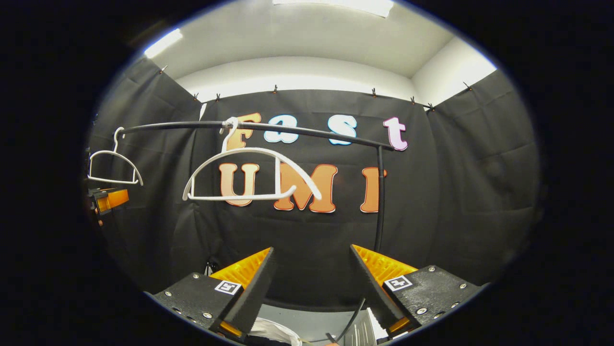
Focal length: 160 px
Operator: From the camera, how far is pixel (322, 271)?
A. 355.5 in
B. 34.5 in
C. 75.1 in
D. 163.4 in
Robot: B.
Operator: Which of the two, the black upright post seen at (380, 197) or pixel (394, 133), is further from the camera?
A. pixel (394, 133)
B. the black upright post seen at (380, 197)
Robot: A.
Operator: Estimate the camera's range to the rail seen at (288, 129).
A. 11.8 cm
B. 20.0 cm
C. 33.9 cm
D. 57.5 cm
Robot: C.
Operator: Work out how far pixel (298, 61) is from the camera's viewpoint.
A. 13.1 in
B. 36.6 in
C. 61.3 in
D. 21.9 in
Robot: C.
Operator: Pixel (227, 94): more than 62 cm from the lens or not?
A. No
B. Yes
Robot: B.
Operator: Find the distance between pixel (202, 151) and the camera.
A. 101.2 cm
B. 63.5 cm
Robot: A.
